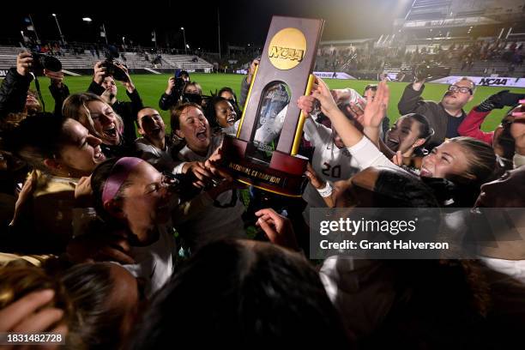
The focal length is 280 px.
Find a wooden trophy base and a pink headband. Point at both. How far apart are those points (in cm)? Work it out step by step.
Wooden trophy base: at (262, 171), depth ≈ 90.1 cm
Pink headband: at (118, 177), depth ≈ 83.8 cm
Gap across the image ≈ 43.2 cm
Depth gap = 90.1 - 83.8 = 6.3 cm
Distance = √(gap across the image² + depth gap²) = √(43.2² + 6.3²) = 43.7 cm
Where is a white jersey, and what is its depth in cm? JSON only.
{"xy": [212, 213], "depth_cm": 121.3}
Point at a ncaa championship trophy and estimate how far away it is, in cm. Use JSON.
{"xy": [275, 111], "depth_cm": 94.5}
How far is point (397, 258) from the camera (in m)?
0.72
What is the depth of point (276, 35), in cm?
90.1
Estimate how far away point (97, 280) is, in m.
0.58
